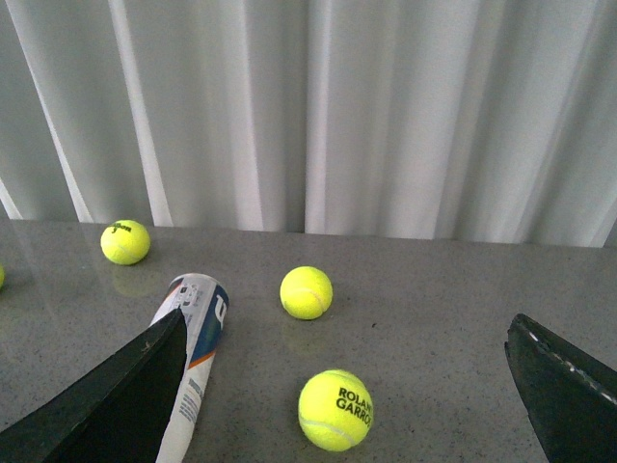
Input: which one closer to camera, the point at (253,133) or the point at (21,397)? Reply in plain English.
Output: The closer one is the point at (21,397).
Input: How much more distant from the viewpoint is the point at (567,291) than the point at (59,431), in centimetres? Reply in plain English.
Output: Around 50.8 centimeters, I think.
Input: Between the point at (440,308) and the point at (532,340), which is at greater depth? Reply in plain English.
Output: The more distant is the point at (440,308).
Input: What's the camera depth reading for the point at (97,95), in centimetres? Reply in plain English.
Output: It's about 60.8 centimeters away.
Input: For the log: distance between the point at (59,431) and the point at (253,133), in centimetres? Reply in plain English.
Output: About 56.8 centimeters, straight-line.
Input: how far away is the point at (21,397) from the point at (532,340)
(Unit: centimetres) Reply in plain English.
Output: The distance is about 48.6 centimeters.
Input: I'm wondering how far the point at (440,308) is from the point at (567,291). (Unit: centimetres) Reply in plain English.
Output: ~20.9 centimeters
